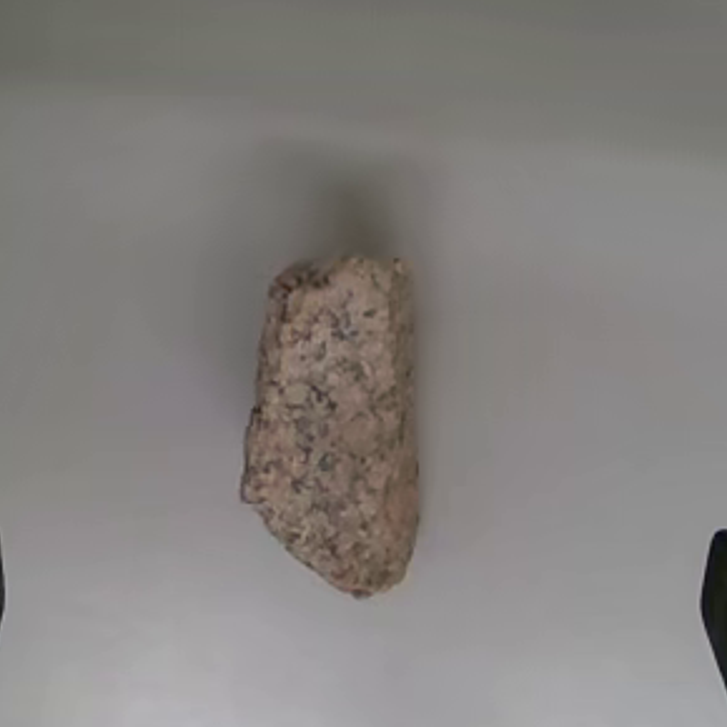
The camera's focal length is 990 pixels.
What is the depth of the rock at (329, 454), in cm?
18.2
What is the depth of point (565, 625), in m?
0.208
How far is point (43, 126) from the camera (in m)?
0.205
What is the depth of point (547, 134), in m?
0.191
